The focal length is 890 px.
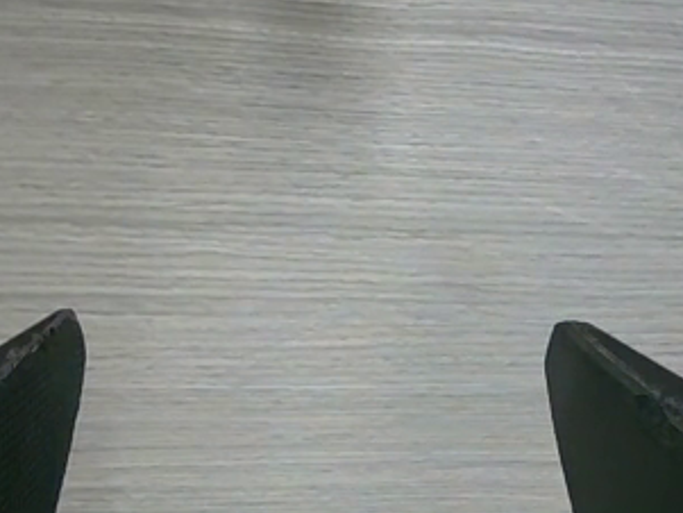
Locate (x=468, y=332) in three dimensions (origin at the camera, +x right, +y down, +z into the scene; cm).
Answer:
(4.4, 2.6, 30.9)

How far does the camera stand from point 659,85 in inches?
11.25

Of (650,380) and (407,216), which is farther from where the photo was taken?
(407,216)

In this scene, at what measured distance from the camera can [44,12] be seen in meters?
0.251

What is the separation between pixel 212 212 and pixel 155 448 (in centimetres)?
8.7

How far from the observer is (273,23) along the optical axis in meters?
0.262

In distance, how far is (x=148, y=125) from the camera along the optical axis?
0.878 ft

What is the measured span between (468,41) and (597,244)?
8.4 cm

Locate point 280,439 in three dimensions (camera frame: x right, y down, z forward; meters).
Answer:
(-0.021, 0.063, 0.313)

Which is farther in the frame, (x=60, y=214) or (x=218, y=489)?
(x=218, y=489)

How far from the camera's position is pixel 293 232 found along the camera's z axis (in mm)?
286

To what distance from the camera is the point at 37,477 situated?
12.3 centimetres

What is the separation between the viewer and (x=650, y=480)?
4.06 inches

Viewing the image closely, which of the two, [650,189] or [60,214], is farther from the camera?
[650,189]

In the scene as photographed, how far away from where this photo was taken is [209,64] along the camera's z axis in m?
0.263

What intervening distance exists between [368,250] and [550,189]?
0.208 feet

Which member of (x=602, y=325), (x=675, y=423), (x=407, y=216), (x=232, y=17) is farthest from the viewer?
(x=602, y=325)

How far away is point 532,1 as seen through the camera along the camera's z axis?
0.886 ft

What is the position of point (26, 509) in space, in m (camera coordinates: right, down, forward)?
(-0.042, 0.033, 0.118)

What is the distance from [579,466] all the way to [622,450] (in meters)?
0.019

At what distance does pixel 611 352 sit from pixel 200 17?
0.580 ft

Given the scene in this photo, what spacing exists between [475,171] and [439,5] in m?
0.054

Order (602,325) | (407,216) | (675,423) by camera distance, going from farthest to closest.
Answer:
(602,325)
(407,216)
(675,423)
